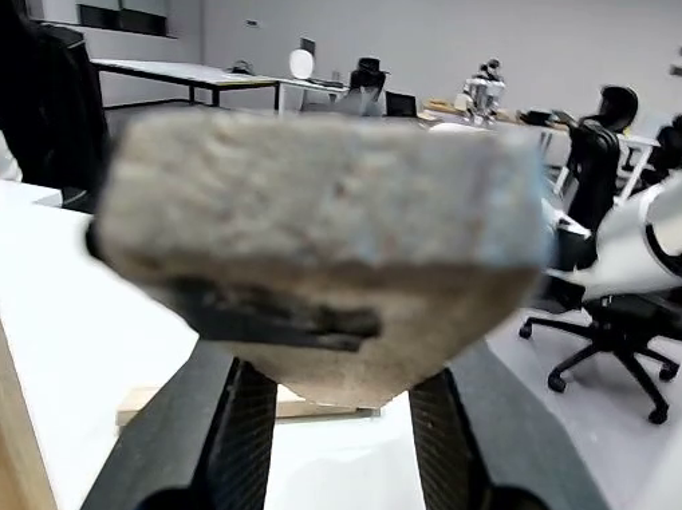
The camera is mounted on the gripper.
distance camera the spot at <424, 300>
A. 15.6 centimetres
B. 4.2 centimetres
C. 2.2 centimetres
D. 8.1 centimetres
B
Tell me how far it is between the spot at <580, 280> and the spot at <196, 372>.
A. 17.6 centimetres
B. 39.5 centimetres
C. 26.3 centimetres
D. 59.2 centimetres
B
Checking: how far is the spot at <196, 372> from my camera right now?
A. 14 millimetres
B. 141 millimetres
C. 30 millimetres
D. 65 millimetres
D
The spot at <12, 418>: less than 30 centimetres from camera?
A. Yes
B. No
A
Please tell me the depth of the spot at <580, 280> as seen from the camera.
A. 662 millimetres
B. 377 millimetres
B
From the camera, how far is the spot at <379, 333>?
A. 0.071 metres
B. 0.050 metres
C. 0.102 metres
B
